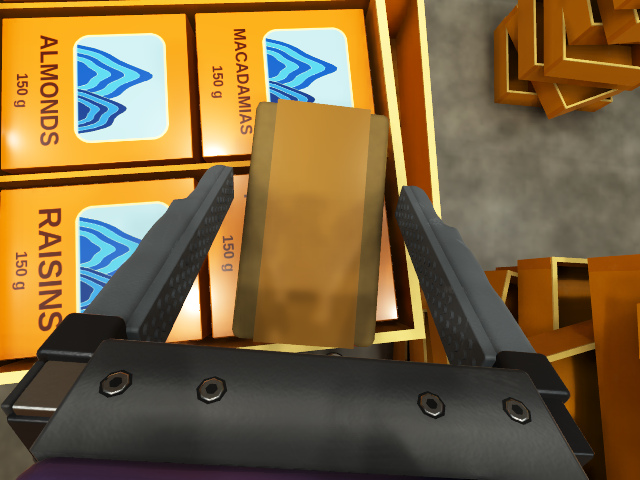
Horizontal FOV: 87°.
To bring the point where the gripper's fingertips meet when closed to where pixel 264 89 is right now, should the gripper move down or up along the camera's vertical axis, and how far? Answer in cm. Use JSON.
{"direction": "up", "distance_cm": 8.7}

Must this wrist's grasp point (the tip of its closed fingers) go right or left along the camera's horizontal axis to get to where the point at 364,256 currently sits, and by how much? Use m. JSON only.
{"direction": "right", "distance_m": 0.023}

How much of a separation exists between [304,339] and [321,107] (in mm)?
116

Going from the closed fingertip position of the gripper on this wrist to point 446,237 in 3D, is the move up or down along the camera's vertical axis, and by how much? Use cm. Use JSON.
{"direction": "down", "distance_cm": 2.3}

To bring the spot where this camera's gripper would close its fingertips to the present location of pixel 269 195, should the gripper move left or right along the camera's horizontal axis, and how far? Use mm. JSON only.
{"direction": "left", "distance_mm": 24}

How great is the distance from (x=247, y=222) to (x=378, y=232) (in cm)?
6.5

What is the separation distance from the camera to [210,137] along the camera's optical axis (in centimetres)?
24.1

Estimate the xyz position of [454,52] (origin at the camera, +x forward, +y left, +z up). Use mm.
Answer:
(1246, -496, 692)

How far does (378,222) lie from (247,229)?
0.065 meters

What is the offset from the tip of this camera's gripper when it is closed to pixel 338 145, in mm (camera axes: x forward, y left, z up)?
(5, -11, 24)

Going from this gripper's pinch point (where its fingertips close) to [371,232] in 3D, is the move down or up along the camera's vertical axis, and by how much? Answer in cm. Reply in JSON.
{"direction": "down", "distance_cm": 2.0}

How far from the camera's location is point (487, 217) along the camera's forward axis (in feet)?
3.877

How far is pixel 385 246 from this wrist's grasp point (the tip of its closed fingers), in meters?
0.093

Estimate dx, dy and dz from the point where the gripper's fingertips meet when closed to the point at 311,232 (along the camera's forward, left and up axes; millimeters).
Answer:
(0, 3, -20)

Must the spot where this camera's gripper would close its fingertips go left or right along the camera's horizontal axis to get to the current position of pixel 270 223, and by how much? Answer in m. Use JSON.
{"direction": "left", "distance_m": 0.023}

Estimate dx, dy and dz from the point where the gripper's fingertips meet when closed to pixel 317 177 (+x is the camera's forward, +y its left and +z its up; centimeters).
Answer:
(0.3, 0.0, 0.7)

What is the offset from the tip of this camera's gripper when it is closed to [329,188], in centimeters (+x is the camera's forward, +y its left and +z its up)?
(0.2, -0.6, 0.2)

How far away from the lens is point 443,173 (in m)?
1.189

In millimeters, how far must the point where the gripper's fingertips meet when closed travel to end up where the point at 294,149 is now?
25

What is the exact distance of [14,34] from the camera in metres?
0.239
